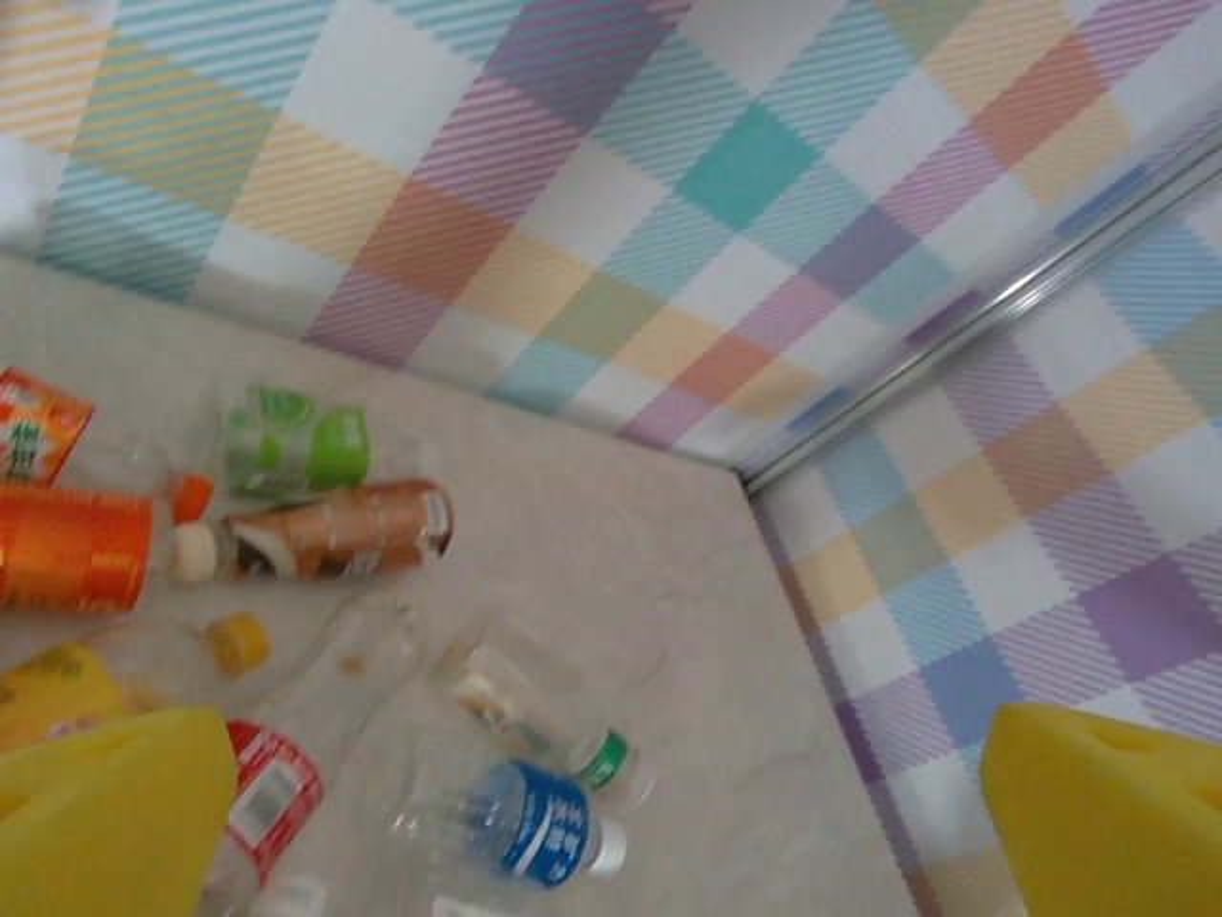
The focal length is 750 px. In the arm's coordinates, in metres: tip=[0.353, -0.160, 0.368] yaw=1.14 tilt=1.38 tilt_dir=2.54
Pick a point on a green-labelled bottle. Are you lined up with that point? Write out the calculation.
Green-labelled bottle: at (287, 444)
Going straight down, the gripper lands: below the picture
Gap right in the picture ≈ -0.015 m
Gap up in the picture ≈ 0.303 m
Picture right, in the arm's axes = (cos(yaw), sin(yaw)) = (cos(1.14), sin(1.14)) = (0.418, 0.909)
Picture up, in the arm's axes = (-sin(yaw), cos(yaw)) = (-0.909, 0.418)
Move = gap right * picture right + gap up * picture up = -0.015 * (0.418, 0.909) + 0.303 * (-0.909, 0.418) = (-0.282, 0.113) m
Target = tip + move = (0.353, -0.160) + (-0.282, 0.113) = (0.071, -0.047) m
Length of the move = sqrt((-0.282)^2 + 0.113^2) = 0.304 m
Lined up (within 0.02 m)? 0.304 >= 0.02, so no
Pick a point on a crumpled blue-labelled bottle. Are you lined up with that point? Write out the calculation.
Crumpled blue-labelled bottle: at (526, 822)
Going straight down, the gripper lands: below the picture
Gap right in the picture ≈ 0.181 m
Gap up in the picture ≈ 0.133 m
Picture right, in the arm's axes = (cos(yaw), sin(yaw)) = (cos(1.14), sin(1.14)) = (0.418, 0.909)
Picture up, in the arm's axes = (-sin(yaw), cos(yaw)) = (-0.909, 0.418)
Move = gap right * picture right + gap up * picture up = 0.181 * (0.418, 0.909) + 0.133 * (-0.909, 0.418) = (-0.045, 0.220) m
Target = tip + move = (0.353, -0.160) + (-0.045, 0.220) = (0.308, 0.060) m
Length of the move = sqrt((-0.045)^2 + 0.220^2) = 0.225 m
Lined up (within 0.02 m)? 0.225 >= 0.02, so no
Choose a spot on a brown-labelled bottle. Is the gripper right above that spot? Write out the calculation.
Brown-labelled bottle: at (335, 532)
Going straight down, the gripper lands: below the picture
Gap right in the picture ≈ 0.031 m
Gap up in the picture ≈ 0.263 m
Picture right, in the arm's axes = (cos(yaw), sin(yaw)) = (cos(1.14), sin(1.14)) = (0.418, 0.909)
Picture up, in the arm's axes = (-sin(yaw), cos(yaw)) = (-0.909, 0.418)
Move = gap right * picture right + gap up * picture up = 0.031 * (0.418, 0.909) + 0.263 * (-0.909, 0.418) = (-0.226, 0.138) m
Target = tip + move = (0.353, -0.160) + (-0.226, 0.138) = (0.127, -0.022) m
Length of the move = sqrt((-0.226)^2 + 0.138^2) = 0.265 m
Lined up (within 0.02 m)? 0.265 >= 0.02, so no
